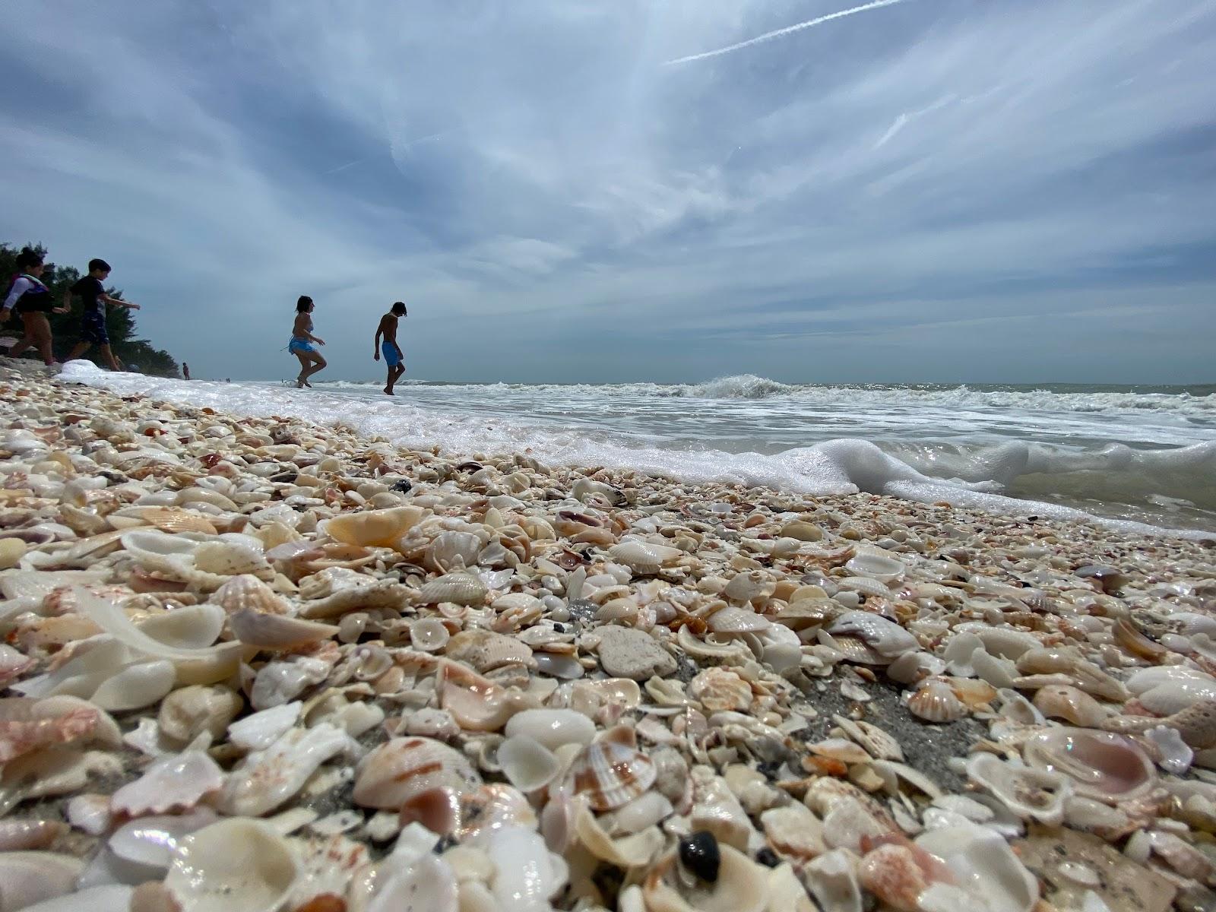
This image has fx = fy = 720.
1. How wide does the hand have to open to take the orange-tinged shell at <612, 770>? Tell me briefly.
The orange-tinged shell at <612, 770> is roughly 0.023m across.
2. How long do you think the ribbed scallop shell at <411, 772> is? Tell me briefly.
The length of the ribbed scallop shell at <411, 772> is about 0.035m.
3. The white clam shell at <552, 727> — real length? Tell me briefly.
The longest visible dimension of the white clam shell at <552, 727> is 0.029m.
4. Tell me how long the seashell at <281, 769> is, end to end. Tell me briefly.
The real-world length of the seashell at <281, 769> comes to approximately 0.043m.
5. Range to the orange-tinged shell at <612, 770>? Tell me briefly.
The orange-tinged shell at <612, 770> sits 0.223m from the camera.
